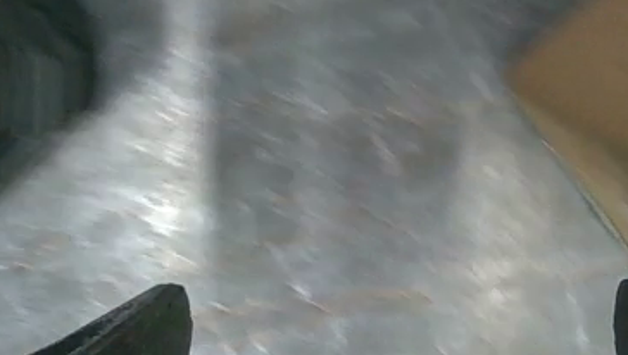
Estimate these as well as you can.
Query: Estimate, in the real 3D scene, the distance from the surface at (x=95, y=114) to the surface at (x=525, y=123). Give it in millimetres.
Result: My estimate is 120 mm.
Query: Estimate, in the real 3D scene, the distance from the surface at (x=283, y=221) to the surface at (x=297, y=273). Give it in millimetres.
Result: My estimate is 16 mm.
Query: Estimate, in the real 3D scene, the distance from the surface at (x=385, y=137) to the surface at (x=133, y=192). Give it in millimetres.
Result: My estimate is 73 mm.
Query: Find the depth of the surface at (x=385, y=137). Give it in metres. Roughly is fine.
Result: Maybe 0.21 m.
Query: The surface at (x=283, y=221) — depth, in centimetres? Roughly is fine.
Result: That's 22 cm.
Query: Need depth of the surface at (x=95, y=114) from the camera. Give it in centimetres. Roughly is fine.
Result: The camera is 21 cm from the surface at (x=95, y=114).
